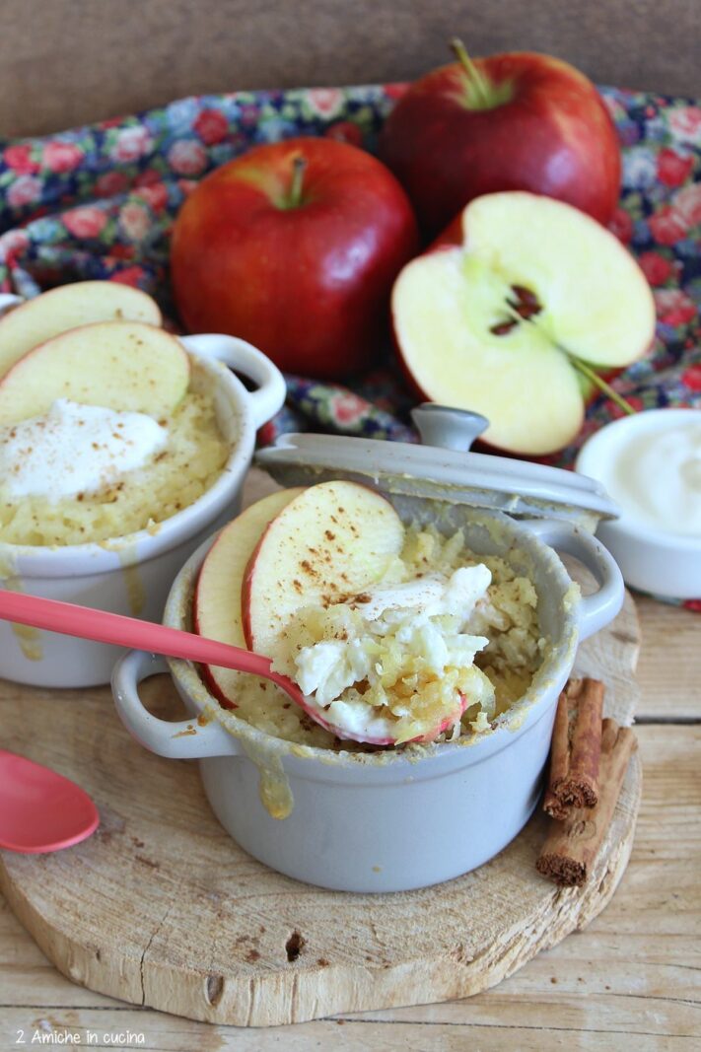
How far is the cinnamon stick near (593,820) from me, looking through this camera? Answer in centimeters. 39.9 centimeters
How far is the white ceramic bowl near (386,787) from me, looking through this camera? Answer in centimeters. 36.6 centimeters
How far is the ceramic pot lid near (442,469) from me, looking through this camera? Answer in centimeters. 40.6 centimeters
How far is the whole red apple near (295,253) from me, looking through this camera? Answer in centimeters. 52.9 centimeters
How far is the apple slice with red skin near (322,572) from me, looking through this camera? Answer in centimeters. 41.2 centimeters
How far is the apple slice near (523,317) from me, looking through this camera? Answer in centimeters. 53.8 centimeters
